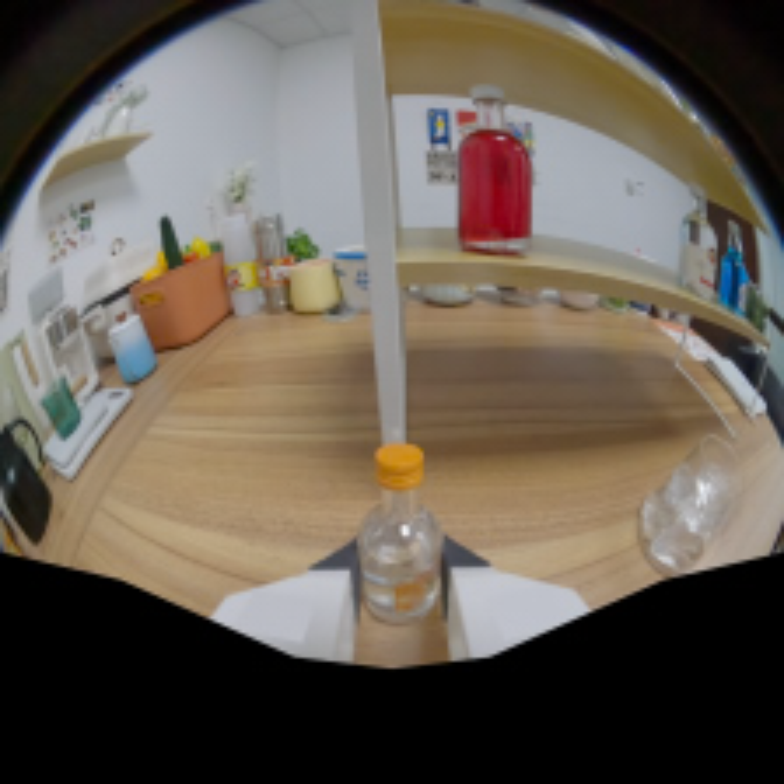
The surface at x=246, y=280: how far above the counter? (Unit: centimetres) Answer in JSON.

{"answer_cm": 7.9}

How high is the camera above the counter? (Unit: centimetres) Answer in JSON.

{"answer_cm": 18.2}

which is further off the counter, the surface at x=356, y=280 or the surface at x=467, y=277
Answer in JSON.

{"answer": "surface at x=467, y=277"}

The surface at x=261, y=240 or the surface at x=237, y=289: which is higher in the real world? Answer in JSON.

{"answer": "surface at x=261, y=240"}

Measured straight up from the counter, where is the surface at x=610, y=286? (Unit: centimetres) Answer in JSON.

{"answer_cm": 15.4}

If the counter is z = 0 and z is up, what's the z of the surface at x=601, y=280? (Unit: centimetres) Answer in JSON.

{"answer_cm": 15.6}

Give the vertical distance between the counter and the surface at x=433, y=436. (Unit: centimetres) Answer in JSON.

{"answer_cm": 0.0}

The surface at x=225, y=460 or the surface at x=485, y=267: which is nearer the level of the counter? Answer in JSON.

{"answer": "surface at x=225, y=460"}

